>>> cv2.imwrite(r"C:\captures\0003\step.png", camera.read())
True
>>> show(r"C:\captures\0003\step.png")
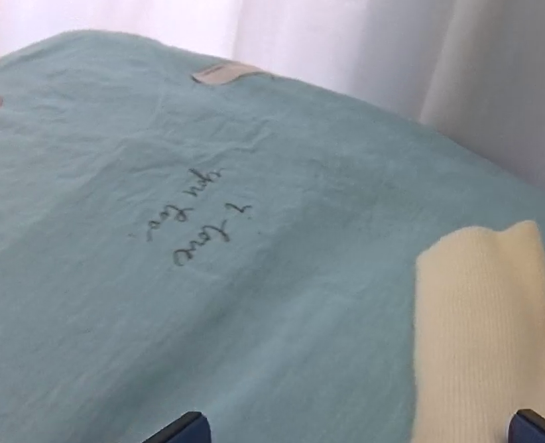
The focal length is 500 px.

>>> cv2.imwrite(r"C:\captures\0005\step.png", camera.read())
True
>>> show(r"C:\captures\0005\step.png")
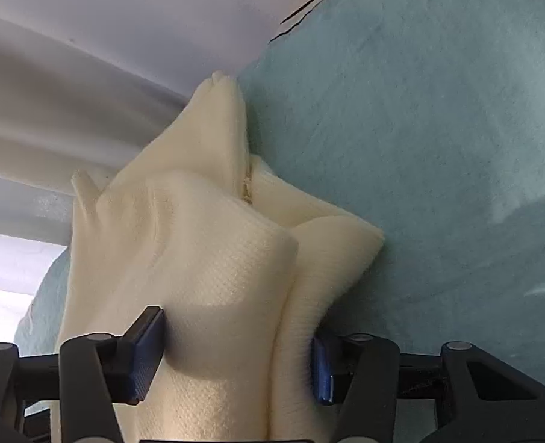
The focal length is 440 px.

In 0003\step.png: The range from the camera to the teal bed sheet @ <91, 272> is 226 mm.
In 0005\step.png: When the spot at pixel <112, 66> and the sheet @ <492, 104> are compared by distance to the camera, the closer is the sheet @ <492, 104>.
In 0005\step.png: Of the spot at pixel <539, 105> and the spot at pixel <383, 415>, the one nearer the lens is the spot at pixel <383, 415>.
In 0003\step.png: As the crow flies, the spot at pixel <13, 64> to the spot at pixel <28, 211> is 267 mm.
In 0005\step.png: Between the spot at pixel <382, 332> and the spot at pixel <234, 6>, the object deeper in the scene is the spot at pixel <234, 6>.
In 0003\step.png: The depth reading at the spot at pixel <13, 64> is 437 mm.
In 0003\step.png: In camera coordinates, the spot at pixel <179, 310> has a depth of 214 mm.
